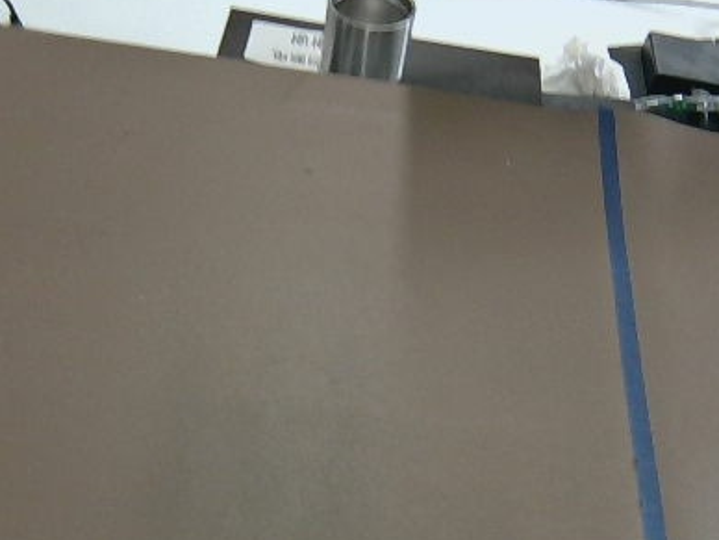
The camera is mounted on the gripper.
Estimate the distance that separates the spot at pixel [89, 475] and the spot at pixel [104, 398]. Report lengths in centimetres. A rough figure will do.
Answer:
3 centimeters
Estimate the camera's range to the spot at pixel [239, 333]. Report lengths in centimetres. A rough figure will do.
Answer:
36 centimeters
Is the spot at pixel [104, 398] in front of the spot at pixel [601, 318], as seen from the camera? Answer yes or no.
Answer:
yes
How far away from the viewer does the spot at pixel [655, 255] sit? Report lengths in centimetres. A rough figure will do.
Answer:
42 centimeters
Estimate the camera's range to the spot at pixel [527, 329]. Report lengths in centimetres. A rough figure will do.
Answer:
39 centimeters
